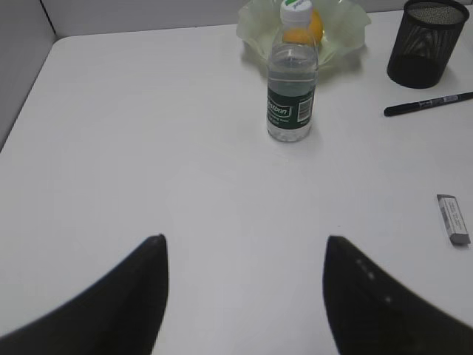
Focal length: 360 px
- Say how far the tool tip is from the bottle at <293, 81>. (in cm) Tell me briefly.
- Distance from the claw tips to the bottle at <293, 81> is estimated at 32.0cm.
